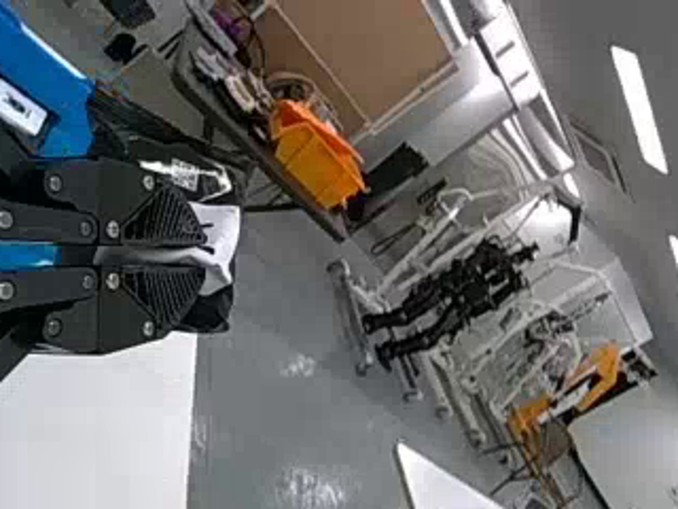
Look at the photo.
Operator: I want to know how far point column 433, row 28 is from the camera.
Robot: 3.32 m, roughly.
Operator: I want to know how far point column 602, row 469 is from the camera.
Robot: 8.09 m, roughly.
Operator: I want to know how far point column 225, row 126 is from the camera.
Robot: 1.29 m, roughly.
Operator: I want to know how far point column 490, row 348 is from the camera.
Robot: 4.81 m, roughly.
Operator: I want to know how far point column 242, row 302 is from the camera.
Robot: 2.39 m, roughly.
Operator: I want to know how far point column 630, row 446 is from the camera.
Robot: 8.03 m, roughly.
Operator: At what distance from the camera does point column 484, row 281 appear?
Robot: I'd estimate 3.10 m.
